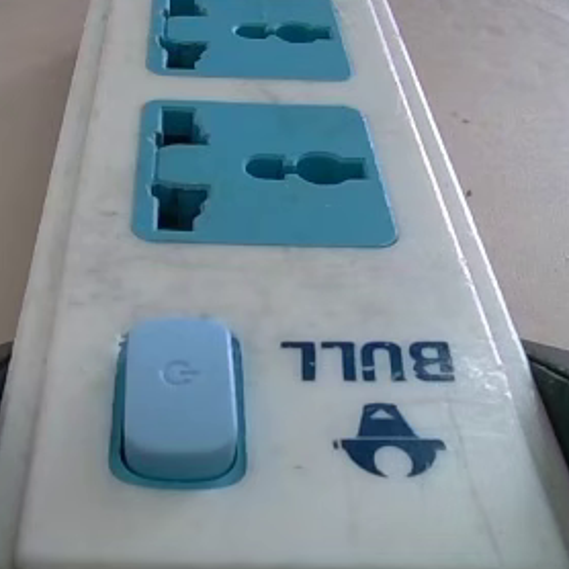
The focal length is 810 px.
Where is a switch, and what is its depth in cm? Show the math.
Position in the image: (181, 365)
Edge pixels: (123, 402), (236, 402)
Apparent size = 236 − 123 = 113 px
True size ≈ 1.1 cm
Depth = focal length × true size ÷ apparent size = 810 × 1.1 ÷ 113 = 7.9 cm
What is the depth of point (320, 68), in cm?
13.2
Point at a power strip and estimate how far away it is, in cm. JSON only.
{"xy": [281, 494], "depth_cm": 7.3}
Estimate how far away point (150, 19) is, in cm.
14.4
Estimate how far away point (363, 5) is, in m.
0.151
